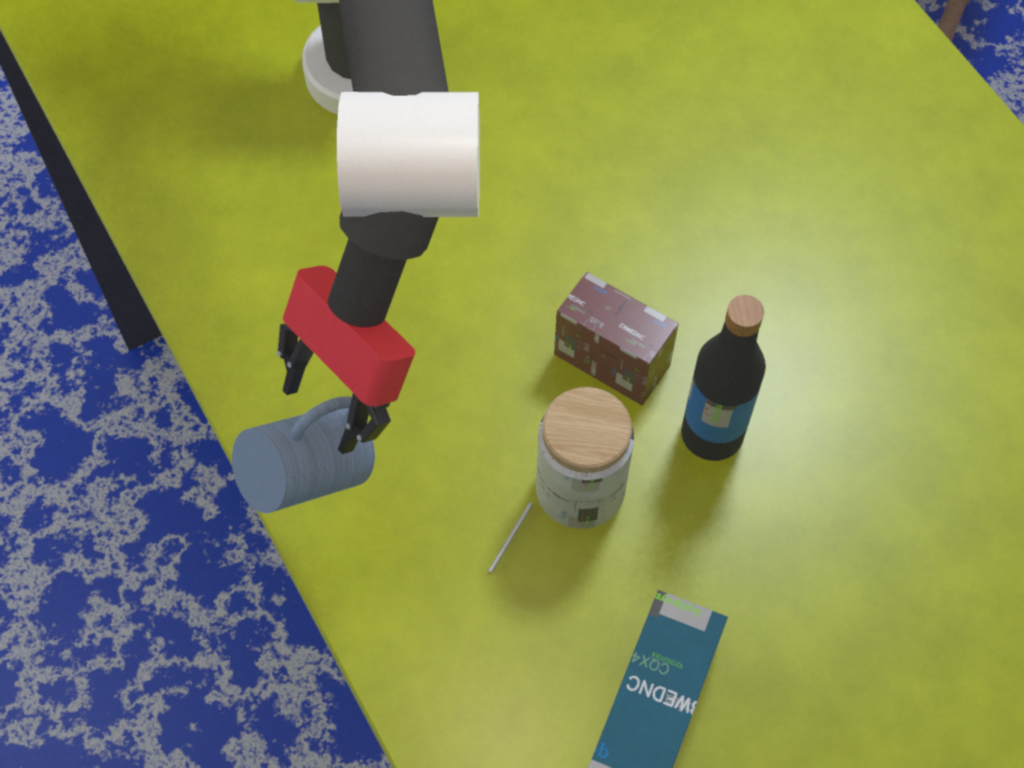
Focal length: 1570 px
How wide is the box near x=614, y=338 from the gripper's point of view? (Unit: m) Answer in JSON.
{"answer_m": 0.12}
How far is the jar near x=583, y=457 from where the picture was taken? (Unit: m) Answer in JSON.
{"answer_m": 1.32}
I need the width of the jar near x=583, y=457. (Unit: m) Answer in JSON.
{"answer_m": 0.08}
